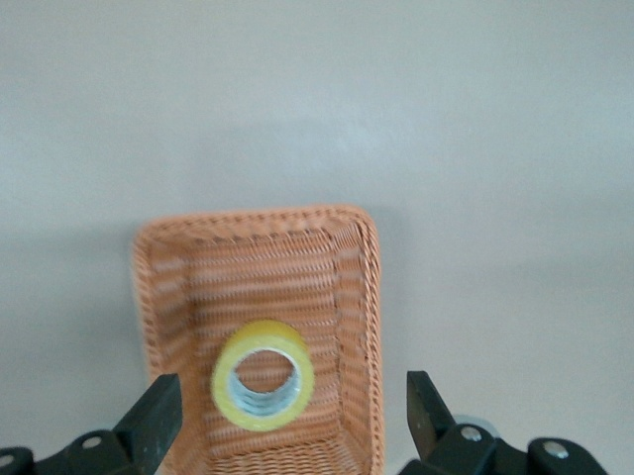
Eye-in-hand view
Q: Hey, how wide's the tape? A rough figure will do.
A: 0.11 m
Q: Please determine how far apart the tape @ [256, 411] and the basket @ [214, 272] are. A rough figure will do.
A: 0.16 m
